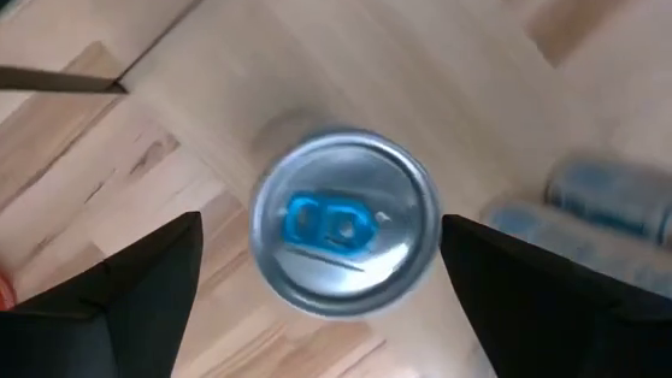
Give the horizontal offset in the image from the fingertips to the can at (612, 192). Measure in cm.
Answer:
My estimate is 16.0cm right.
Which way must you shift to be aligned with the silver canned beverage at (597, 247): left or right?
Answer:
I'd say right.
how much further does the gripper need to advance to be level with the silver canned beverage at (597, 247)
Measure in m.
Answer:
The silver canned beverage at (597, 247): 0.059m.
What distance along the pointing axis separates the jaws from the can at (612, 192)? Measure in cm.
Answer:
Estimated 9.4cm.
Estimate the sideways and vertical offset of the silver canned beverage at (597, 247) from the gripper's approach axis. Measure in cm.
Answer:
Move the gripper 13.1cm right and 4.5cm down.
